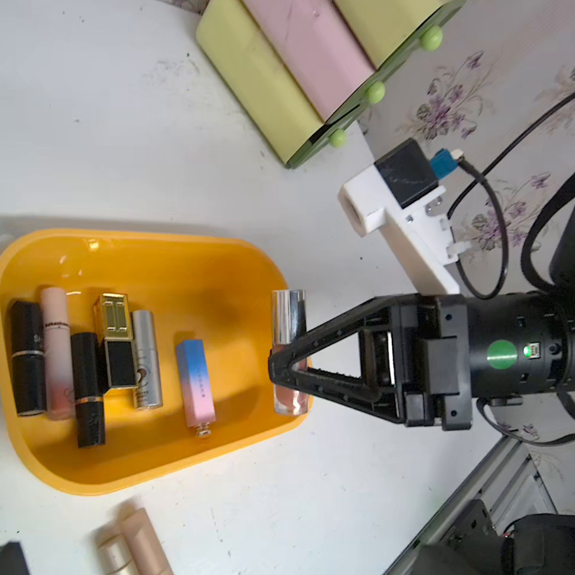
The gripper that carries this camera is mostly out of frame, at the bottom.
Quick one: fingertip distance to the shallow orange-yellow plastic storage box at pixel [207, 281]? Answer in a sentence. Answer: The distance separating the shallow orange-yellow plastic storage box at pixel [207, 281] from the fingertips is 32.1 centimeters.
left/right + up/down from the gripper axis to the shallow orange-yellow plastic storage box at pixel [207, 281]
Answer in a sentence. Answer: The gripper should go 2.6 centimeters to the left and 4.1 centimeters down.
